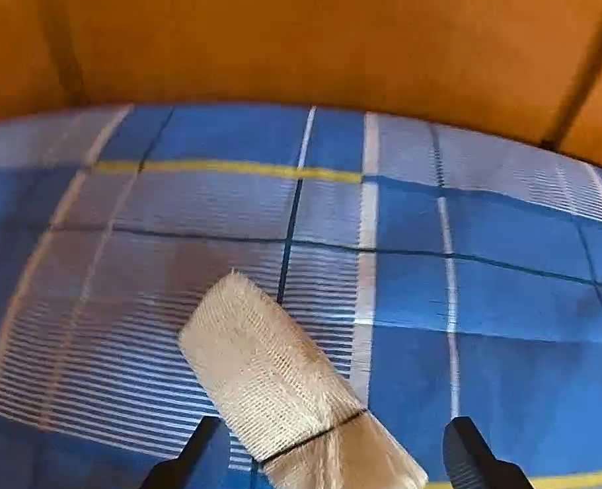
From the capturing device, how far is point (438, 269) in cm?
18.6

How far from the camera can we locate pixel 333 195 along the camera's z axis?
21.3 cm

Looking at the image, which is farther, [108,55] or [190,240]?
[108,55]

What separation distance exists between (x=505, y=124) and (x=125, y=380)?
11.64 inches

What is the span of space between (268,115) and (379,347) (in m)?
0.17

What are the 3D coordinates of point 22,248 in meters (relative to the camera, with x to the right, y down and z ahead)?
(-0.158, -0.005, 0.192)

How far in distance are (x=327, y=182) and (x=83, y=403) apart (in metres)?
0.16

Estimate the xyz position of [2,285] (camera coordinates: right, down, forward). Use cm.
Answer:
(-16.3, 1.4, 17.8)

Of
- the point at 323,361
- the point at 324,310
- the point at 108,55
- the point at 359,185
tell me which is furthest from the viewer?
the point at 108,55

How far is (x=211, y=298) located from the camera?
5.28 inches

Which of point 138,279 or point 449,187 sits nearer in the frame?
point 138,279

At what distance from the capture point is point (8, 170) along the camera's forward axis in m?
0.23

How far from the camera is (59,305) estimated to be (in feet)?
0.56

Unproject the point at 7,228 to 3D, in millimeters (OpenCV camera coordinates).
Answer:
(-179, -18, 202)

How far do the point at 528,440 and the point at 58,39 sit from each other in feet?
1.27

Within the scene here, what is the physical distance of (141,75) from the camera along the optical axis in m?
0.27

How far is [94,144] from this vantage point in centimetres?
24.2

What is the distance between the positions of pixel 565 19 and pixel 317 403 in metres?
0.27

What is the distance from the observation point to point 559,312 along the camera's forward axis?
17.4 cm

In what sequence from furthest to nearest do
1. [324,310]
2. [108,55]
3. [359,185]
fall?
[108,55] → [359,185] → [324,310]

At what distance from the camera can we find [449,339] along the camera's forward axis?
0.542 ft

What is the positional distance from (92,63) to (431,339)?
30.2 centimetres

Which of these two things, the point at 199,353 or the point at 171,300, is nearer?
the point at 199,353
